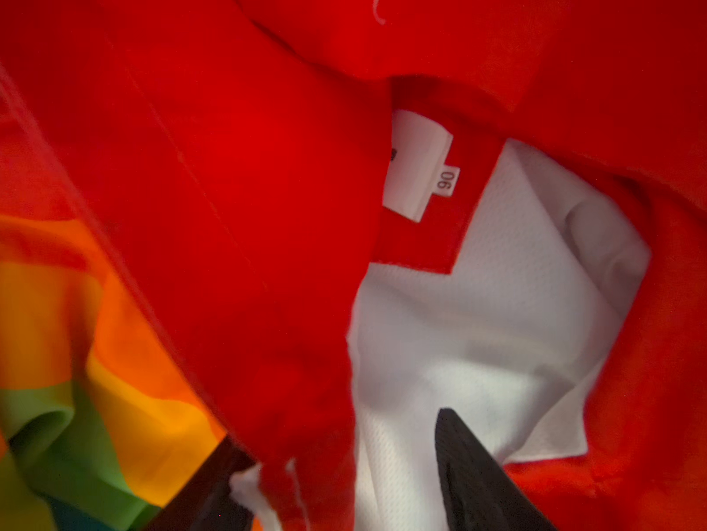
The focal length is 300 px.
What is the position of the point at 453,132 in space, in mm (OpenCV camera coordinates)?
(34, -43, 101)

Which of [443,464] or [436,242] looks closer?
[443,464]

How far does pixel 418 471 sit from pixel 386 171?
0.110 m

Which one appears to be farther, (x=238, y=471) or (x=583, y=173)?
(x=583, y=173)

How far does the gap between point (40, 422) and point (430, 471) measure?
143mm

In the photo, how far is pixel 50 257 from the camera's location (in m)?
0.101

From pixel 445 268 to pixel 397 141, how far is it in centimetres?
4.6

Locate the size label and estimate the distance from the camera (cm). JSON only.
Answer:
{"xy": [421, 165], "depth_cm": 10.1}

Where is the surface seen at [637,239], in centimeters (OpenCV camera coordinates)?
(9.2, -0.8, 9.8)

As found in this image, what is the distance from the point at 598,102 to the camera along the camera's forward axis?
81mm

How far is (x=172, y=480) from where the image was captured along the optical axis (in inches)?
4.82

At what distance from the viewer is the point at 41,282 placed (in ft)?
0.325

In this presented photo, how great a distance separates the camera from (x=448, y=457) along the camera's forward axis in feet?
0.274

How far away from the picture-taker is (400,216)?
0.105 metres

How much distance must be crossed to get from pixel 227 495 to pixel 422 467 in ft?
0.255

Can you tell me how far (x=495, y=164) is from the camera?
0.102m

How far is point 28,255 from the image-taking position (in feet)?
0.319

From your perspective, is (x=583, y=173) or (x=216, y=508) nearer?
(x=216, y=508)
